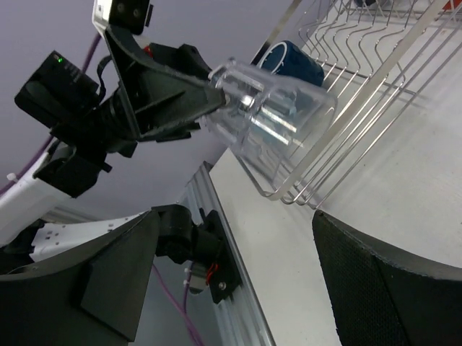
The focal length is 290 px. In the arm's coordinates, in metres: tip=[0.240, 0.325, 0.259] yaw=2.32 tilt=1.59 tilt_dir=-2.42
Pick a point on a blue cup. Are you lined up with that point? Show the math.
Blue cup: at (284, 60)
Going straight down, the gripper lands at: (426, 306)
Error right in the image ≈ -0.016 m
Error up in the image ≈ 0.350 m
Image right, in the arm's axes = (cos(yaw), sin(yaw)) = (cos(2.32), sin(2.32)) = (-0.681, 0.732)
Image up, in the arm's axes = (-sin(yaw), cos(yaw)) = (-0.732, -0.681)
Move = error right × image right + error up × image up = -0.016 × (-0.681, 0.732) + 0.350 × (-0.732, -0.681) = (-0.245, -0.250) m
Target = tip + move = (0.240, 0.325) + (-0.245, -0.250) = (-0.005, 0.075) m
Length of the move = √((-0.245)² + (-0.250)²) = 0.350 m
Lined up (within 0.02 m)? 0.350 ≥ 0.02, so no
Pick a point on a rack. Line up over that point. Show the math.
Rack: at (380, 53)
Going straight down, the gripper lands at: (426, 306)
Error right in the image ≈ 0.091 m (measured parallel to the ground, though from here the point appears left of the landing spot)
Error up in the image ≈ 0.359 m
Image right, in the arm's axes = (cos(yaw), sin(yaw)) = (cos(2.32), sin(2.32)) = (-0.681, 0.732)
Image up, in the arm's axes = (-sin(yaw), cos(yaw)) = (-0.732, -0.681)
Move = error right × image right + error up × image up = 0.091 × (-0.681, 0.732) + 0.359 × (-0.732, -0.681) = (-0.325, -0.178) m
Target = tip + move = (0.240, 0.325) + (-0.325, -0.178) = (-0.085, 0.147) m
Length of the move = √((-0.325)² + (-0.178)²) = 0.371 m
Lined up already (within 0.02 m)? 0.371 ≥ 0.02, so no
